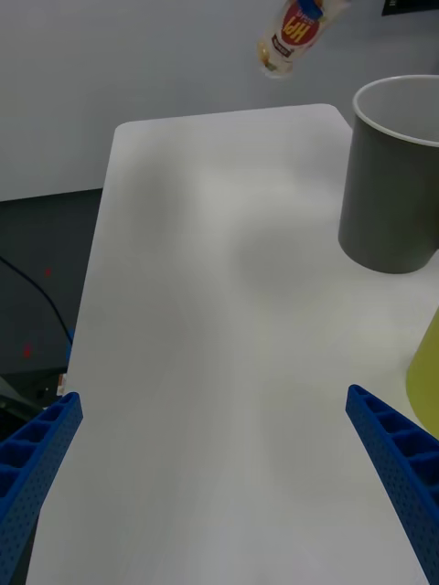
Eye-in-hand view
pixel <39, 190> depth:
1.951 meters.
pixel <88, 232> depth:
1.809 meters.
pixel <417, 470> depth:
0.121 meters.
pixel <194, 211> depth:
0.678 meters.
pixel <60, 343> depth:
1.446 meters.
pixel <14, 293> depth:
1.631 meters.
